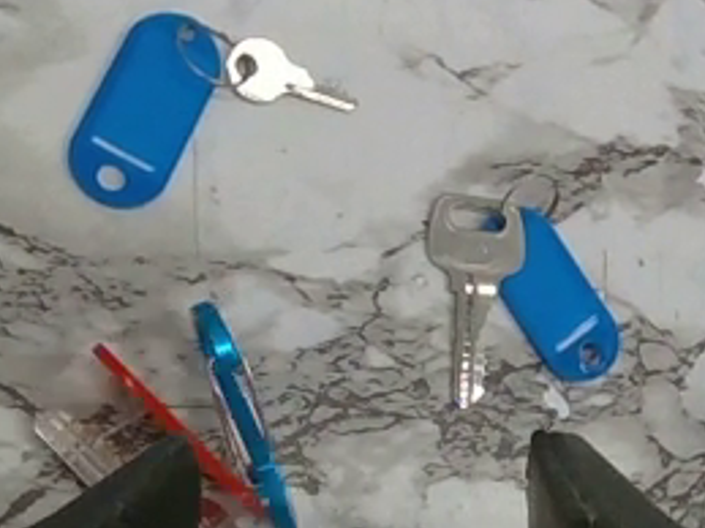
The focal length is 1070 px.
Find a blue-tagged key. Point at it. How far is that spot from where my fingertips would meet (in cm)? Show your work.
Where the fingertips would meet: at (363, 457), depth ~ 14.9 cm
Blue-tagged key: at (129, 140), depth ~ 23.1 cm
Ahead = object depth - fingertip depth = 23.1 - 14.9 = 8.2 cm
Right of the fingertips ~ -5.5 cm
Down from the fingertips ~ -5.9 cm
Total distance = sqrt(ahead**2 + right**2 + down**2) = sqrt(8.2**2 + (-5.5)**2 + (-5.9)**2) = 11.5 cm
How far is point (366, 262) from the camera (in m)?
0.253
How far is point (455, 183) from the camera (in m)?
0.269
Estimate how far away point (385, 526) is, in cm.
24.1
